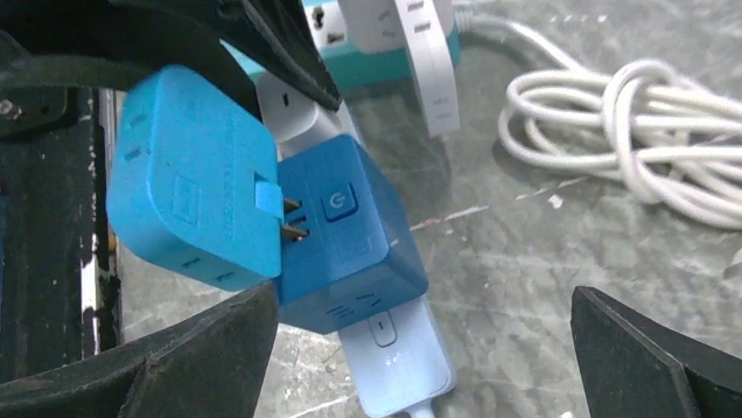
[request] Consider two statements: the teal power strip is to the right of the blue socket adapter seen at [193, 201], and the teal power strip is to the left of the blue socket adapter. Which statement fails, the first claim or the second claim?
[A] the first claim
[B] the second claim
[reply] B
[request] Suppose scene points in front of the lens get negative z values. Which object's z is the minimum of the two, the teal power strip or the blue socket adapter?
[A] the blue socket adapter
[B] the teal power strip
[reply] B
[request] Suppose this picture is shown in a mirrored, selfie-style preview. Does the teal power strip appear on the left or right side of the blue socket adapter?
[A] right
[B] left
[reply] B
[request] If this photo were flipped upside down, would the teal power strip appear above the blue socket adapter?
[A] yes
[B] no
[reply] B
